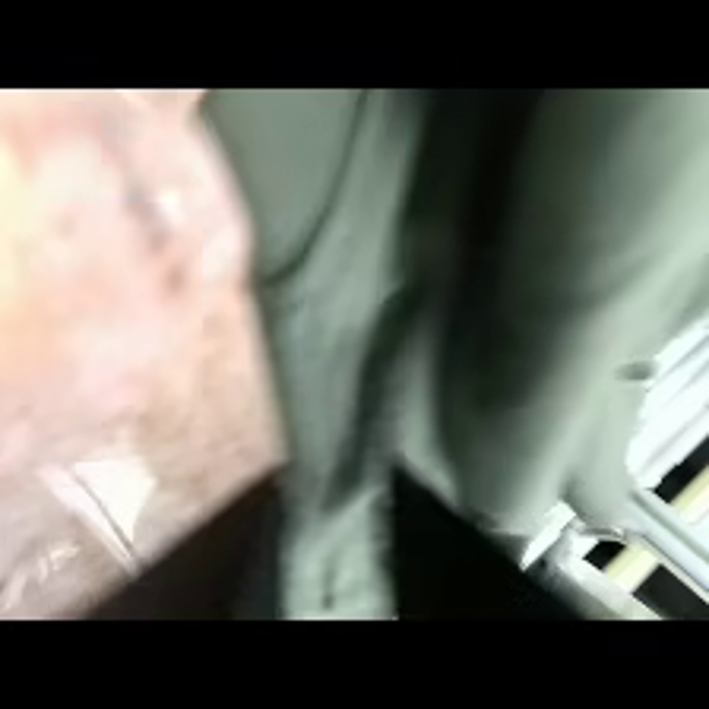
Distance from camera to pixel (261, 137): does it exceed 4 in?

Yep

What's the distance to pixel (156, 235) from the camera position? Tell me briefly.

Pixel (156, 235) sits 168 mm from the camera.

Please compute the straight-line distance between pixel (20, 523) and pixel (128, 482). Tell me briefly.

The distance from pixel (20, 523) to pixel (128, 482) is 31 mm.

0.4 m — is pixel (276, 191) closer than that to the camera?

Yep

